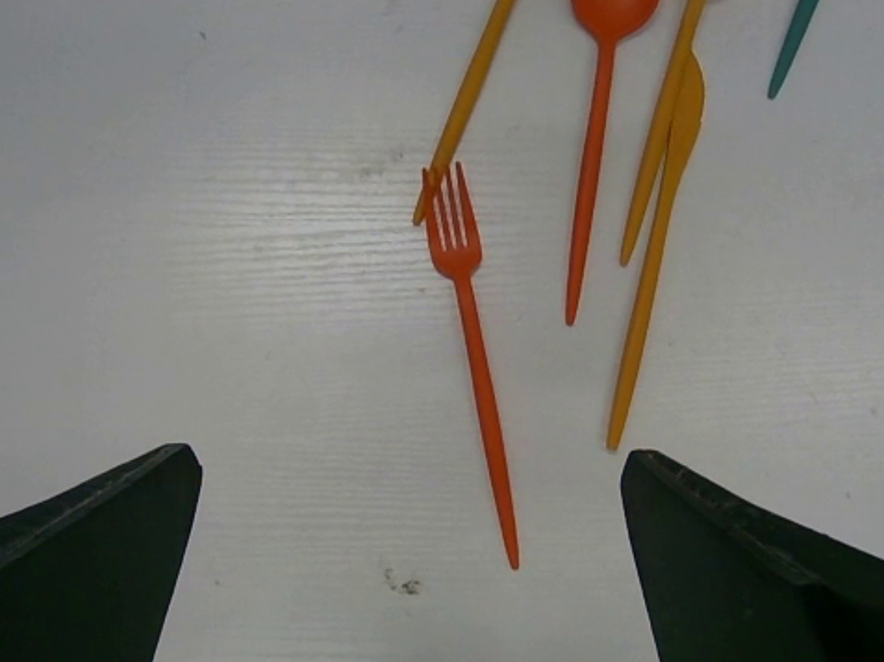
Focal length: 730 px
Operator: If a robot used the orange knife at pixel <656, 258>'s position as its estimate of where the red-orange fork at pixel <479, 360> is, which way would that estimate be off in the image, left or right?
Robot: right
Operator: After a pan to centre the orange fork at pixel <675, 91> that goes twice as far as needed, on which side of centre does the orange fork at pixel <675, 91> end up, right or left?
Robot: left
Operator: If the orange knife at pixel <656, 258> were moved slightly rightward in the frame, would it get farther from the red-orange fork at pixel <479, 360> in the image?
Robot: yes
